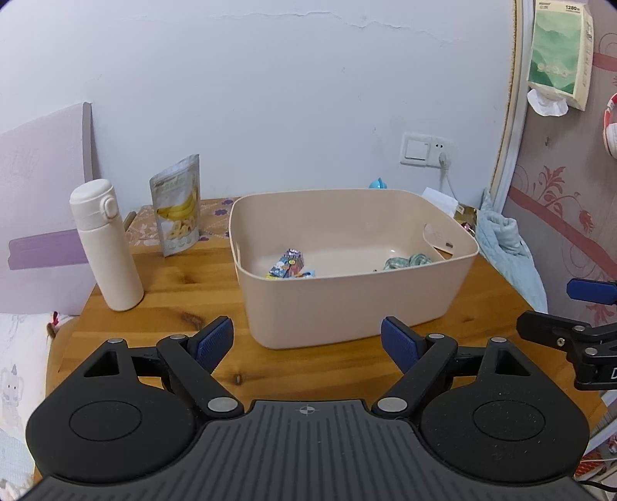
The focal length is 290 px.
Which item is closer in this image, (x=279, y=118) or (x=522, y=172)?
(x=279, y=118)

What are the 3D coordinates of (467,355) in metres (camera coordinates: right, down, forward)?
(0.057, 0.037, 0.087)

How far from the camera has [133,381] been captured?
0.063 m

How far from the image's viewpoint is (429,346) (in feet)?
0.327

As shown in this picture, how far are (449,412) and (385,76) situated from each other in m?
0.729

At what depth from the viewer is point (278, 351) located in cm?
32.0

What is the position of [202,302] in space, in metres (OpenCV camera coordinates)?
(-0.147, 0.070, 0.381)

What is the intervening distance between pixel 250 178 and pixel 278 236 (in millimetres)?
294

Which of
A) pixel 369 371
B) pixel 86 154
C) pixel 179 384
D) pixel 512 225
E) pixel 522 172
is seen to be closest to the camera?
pixel 179 384

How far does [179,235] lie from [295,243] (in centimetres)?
20.4

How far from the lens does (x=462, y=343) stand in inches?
13.07

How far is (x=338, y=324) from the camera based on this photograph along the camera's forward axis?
0.291 m

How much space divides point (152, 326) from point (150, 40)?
0.588 meters

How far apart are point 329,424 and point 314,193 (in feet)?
1.275

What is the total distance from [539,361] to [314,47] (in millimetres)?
733

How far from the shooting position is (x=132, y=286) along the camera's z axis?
13.66 inches

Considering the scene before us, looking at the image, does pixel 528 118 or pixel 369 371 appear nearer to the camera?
pixel 369 371

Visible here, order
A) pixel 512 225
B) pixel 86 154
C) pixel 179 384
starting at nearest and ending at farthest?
pixel 179 384
pixel 86 154
pixel 512 225

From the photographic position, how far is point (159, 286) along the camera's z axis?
0.400 meters

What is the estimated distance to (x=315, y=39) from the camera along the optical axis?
1.689 ft

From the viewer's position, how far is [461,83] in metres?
0.622

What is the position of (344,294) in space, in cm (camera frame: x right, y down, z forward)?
(3.4, 3.9, 26.2)

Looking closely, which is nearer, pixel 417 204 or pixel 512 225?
pixel 417 204
